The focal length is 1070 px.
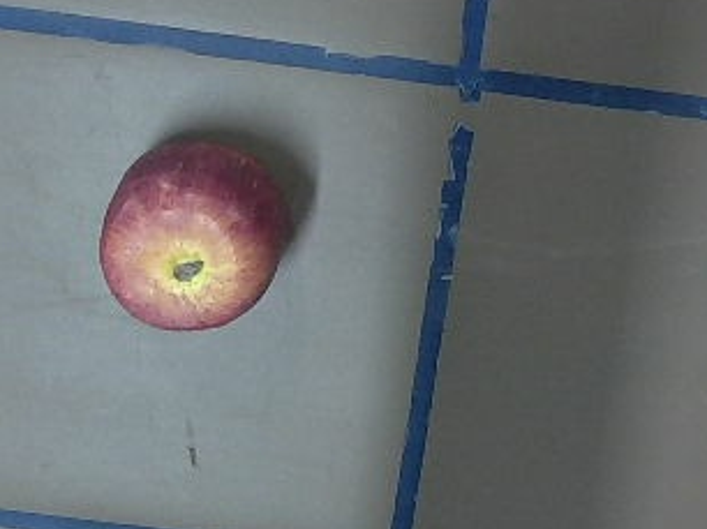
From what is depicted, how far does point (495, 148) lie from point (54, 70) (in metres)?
0.196

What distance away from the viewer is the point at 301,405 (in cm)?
50.8

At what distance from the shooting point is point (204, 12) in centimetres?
45.4

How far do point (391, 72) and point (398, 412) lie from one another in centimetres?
15.9

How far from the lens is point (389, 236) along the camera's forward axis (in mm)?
482

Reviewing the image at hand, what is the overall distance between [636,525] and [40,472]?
11.22 inches

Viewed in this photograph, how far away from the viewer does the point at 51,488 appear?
525 millimetres

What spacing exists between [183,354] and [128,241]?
0.320ft

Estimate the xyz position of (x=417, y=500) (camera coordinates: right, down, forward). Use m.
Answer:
(0.030, 0.112, 0.521)

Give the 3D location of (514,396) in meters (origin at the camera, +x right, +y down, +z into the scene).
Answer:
(0.075, 0.061, 0.503)

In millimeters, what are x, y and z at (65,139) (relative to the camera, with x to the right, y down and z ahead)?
(-127, -55, 473)

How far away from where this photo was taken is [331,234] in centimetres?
48.3

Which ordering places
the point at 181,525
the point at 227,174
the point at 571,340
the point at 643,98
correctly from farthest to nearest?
the point at 181,525 > the point at 571,340 > the point at 643,98 > the point at 227,174

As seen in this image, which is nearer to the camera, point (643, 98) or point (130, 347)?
point (643, 98)

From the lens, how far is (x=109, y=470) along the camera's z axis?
1.710ft

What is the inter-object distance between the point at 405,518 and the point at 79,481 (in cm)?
15.6

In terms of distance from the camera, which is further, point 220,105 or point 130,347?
point 130,347

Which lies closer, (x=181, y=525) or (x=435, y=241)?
(x=435, y=241)

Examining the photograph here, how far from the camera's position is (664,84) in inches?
17.96

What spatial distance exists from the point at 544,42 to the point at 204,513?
273 millimetres

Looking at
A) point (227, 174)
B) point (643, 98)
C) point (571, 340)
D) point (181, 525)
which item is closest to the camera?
point (227, 174)

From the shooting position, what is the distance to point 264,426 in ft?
1.680

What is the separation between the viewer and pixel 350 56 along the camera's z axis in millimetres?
458
